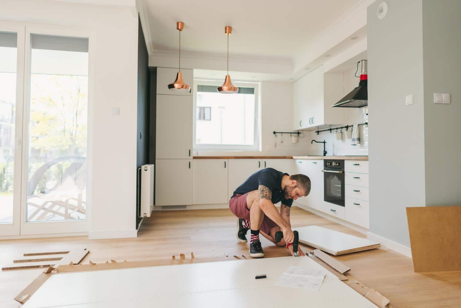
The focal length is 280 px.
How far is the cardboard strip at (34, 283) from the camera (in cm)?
173.7
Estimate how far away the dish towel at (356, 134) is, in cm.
418.0
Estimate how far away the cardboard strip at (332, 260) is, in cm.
218.8
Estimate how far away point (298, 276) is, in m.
1.839
